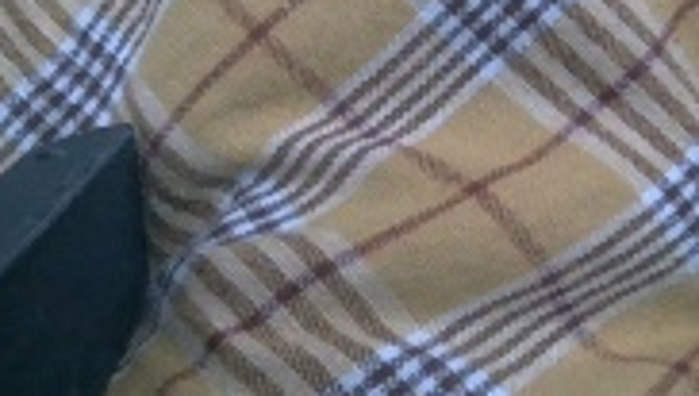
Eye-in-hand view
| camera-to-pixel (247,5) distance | 10.8 cm |
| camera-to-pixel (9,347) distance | 7.3 cm |
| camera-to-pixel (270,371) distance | 9.9 cm |
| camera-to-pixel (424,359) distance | 9.8 cm |
